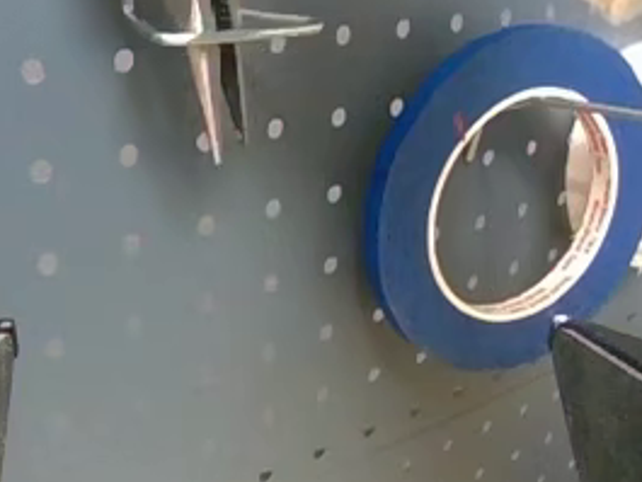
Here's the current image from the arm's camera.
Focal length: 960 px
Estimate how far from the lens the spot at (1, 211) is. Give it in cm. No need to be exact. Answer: 22 cm
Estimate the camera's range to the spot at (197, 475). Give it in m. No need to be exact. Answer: 0.30 m
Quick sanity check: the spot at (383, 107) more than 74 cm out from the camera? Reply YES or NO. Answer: NO
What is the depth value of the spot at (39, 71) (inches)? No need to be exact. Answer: 9 in
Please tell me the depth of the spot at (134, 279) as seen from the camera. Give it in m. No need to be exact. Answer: 0.25 m
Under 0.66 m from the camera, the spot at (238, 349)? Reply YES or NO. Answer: YES
